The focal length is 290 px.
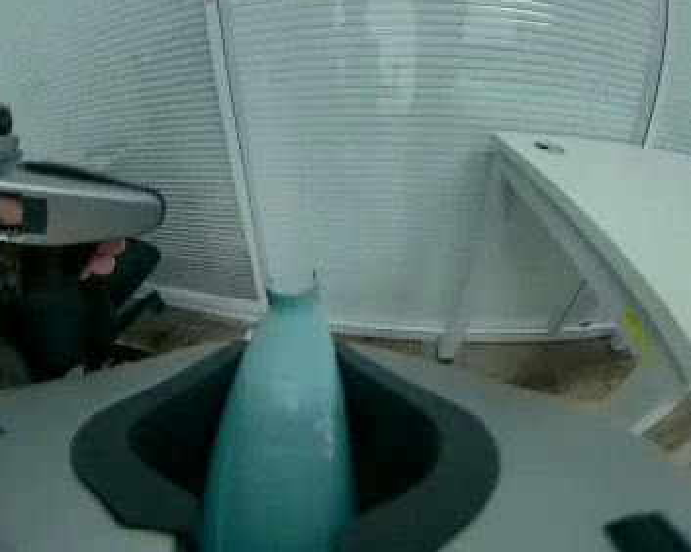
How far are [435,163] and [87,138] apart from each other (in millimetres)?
1086

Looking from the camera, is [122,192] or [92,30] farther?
[92,30]

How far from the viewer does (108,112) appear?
0.609m

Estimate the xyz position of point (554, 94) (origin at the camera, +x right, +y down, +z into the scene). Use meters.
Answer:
(0.505, -0.381, 0.539)

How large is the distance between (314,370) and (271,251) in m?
0.857

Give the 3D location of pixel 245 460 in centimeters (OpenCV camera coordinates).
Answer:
(-2.7, 5.5, 7.9)

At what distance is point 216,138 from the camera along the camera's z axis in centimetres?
66.6

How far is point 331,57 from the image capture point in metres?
0.529

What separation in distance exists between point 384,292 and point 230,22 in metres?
0.890

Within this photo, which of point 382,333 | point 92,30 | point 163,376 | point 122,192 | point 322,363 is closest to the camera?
point 163,376

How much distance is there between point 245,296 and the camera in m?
1.080

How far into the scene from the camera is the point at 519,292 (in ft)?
3.112

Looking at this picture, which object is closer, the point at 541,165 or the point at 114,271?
the point at 541,165

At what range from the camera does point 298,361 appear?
0.100 meters

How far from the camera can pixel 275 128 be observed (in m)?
0.649

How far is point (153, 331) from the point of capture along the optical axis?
42.24 inches

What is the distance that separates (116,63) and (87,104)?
0.202m

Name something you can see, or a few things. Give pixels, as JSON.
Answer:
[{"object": "white table", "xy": [670, 230]}]
